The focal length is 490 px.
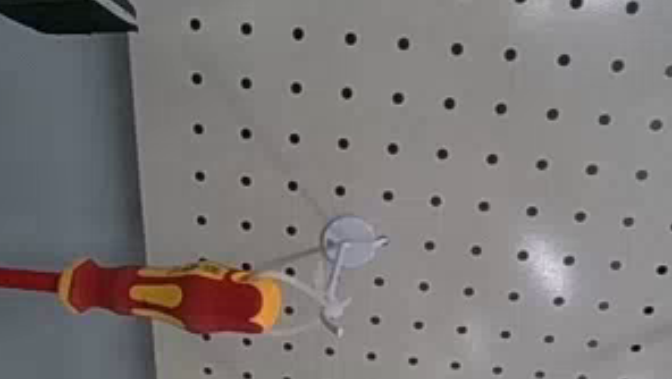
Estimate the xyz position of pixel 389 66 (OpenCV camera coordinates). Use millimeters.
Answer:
(30, -67, 274)

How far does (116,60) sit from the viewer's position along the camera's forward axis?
0.33m

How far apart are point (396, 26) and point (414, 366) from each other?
219 mm

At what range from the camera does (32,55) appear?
334 mm

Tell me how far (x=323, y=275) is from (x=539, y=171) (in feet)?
0.48

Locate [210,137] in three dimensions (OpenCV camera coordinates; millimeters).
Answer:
(-74, -31, 302)

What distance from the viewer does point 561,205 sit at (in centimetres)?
28.2

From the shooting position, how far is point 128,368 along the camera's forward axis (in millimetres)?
402

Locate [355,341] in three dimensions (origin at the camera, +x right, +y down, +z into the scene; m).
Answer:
(0.013, 0.104, 0.329)

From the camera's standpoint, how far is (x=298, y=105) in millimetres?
288

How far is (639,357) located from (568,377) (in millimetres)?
47

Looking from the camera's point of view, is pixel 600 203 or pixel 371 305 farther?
pixel 371 305

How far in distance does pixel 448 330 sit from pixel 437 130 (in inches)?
5.25

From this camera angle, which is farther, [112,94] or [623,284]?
[112,94]

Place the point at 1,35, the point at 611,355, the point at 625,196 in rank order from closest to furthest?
1. the point at 625,196
2. the point at 611,355
3. the point at 1,35

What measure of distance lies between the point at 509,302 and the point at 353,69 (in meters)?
0.17

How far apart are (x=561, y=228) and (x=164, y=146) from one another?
0.802ft

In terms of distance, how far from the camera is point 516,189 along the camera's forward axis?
283 millimetres

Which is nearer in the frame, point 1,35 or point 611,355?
point 611,355

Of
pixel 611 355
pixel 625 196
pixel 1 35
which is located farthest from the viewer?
pixel 1 35

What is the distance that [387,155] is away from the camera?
28.9cm

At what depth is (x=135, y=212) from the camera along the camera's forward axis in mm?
357

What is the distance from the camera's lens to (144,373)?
0.40 meters
